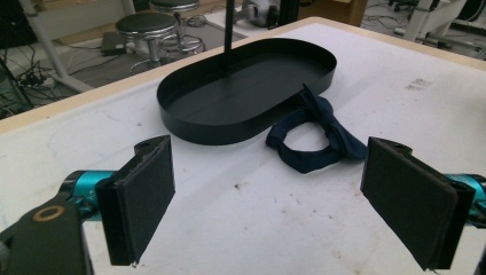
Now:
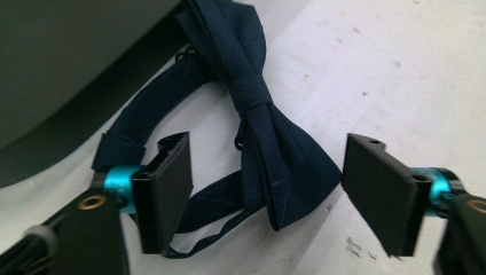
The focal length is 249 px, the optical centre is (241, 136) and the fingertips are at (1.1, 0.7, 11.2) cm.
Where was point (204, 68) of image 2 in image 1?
[308, 114]
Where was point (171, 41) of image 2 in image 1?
[293, 105]
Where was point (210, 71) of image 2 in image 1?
[311, 114]
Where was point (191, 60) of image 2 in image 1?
[304, 110]
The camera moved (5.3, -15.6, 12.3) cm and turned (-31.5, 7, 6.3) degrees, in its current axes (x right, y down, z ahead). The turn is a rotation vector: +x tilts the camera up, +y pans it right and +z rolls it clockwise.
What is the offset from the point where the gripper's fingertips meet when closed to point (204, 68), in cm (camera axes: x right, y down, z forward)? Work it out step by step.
Match in image 1: (308, 114)
Lens distortion: small
With the camera's turn undone = (308, 114) rotated by (31.5, -7, -6.3) degrees = (276, -53)
Parallax in y = -53 − 68 = -121 px
Pixels from centre = -53 − 136 = -189 px
Depth = (focal length × move down − pixels from centre × move ahead) / parallax = (249 × (-15.6) − (-189) × 12.3) / (-121) = (-3884.4 − (-2324.7)) / (-121) = -1559.7 / (-121) = 12.9 cm
Right of the camera = (x − centre x) × depth / focal length = (204 − 241) × 12.9 / 249 = -1.9 cm
Down from the camera = (y − centre y) × depth / focal length = (68 − 136) × 12.9 / 249 = -3.5 cm
Offset = (right, down, depth) − fingertips = (-1.9, -3.5, 12.9) − (1.1, 0.7, 11.2) = (-3.0, -4.2, 1.7) cm
Between the fingers? no
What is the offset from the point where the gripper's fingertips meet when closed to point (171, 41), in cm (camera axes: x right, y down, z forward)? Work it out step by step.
Match in image 1: (293, 105)
Lens distortion: small
With the camera's turn undone = (293, 105) rotated by (31.5, -7, -6.3) degrees = (257, -66)
Parallax in y = -66 − 41 = -107 px
Pixels from centre = -66 − 136 = -202 px
Depth = (focal length × move down − pixels from centre × move ahead) / parallax = (249 × (-15.6) − (-202) × 12.3) / (-107) = (-3884.4 − (-2484.6)) / (-107) = -1399.8 / (-107) = 13.1 cm
Right of the camera = (x − centre x) × depth / focal length = (171 − 241) × 13.1 / 249 = -3.7 cm
Down from the camera = (y − centre y) × depth / focal length = (41 − 136) × 13.1 / 249 = -5.0 cm
Offset = (right, down, depth) − fingertips = (-3.7, -5.0, 13.1) − (1.1, 0.7, 11.2) = (-4.8, -5.7, 1.9) cm
Between the fingers? no
